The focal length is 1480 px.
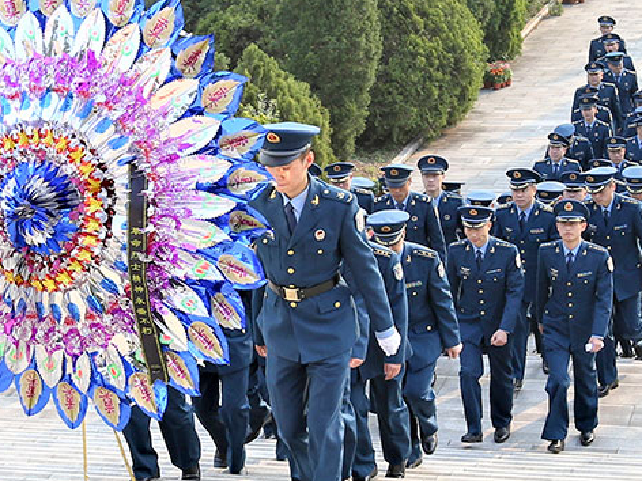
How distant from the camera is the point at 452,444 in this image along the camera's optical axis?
1019cm

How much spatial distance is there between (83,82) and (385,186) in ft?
19.9

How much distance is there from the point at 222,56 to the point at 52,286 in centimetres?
1491

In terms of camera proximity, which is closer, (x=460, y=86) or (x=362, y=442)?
(x=362, y=442)

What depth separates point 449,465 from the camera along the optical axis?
9.16 m

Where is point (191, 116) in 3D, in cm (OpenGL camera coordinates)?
(-49, 47, -556)

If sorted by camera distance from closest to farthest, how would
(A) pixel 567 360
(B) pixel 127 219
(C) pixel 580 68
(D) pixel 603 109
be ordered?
(B) pixel 127 219, (A) pixel 567 360, (D) pixel 603 109, (C) pixel 580 68

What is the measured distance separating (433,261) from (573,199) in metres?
3.07

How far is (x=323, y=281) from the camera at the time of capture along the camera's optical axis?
253 inches

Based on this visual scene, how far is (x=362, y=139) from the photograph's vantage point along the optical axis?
72.0 feet

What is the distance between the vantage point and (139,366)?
222 inches

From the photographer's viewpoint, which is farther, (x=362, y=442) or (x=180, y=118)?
(x=362, y=442)

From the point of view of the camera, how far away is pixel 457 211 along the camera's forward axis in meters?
12.0

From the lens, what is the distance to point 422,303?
360 inches

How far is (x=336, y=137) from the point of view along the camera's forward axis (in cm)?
2010

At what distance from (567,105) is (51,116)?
19.4m

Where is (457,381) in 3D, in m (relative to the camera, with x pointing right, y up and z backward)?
(1.10, -1.13, -11.87)

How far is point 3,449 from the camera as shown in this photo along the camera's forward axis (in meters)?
9.09

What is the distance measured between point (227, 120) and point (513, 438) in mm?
5244

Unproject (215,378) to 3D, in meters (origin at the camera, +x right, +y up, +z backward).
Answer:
(-0.61, -0.80, -8.62)

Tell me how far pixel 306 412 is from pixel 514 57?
21030 millimetres

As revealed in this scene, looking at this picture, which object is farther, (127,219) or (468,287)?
(468,287)

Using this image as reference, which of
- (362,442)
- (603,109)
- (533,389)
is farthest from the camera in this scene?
(603,109)
